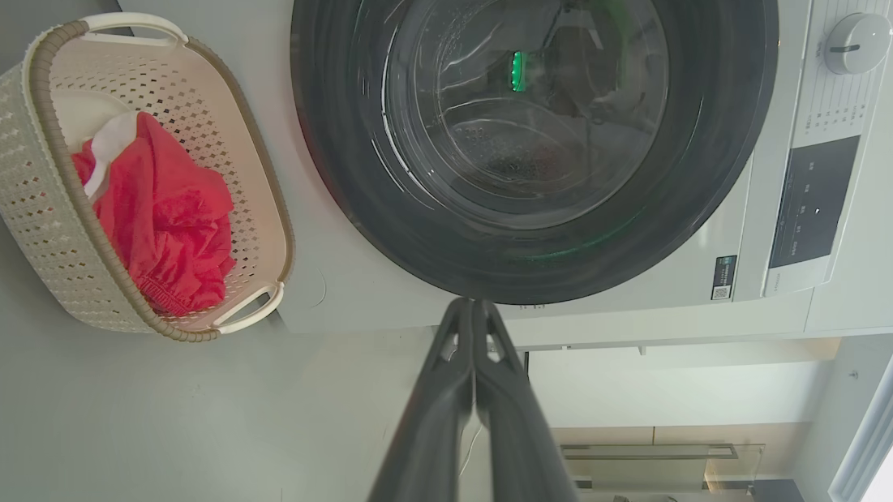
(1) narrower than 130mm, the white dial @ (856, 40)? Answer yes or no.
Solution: Yes.
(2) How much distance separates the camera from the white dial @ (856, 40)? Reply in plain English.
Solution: The z-distance from the camera to the white dial @ (856, 40) is 318mm.
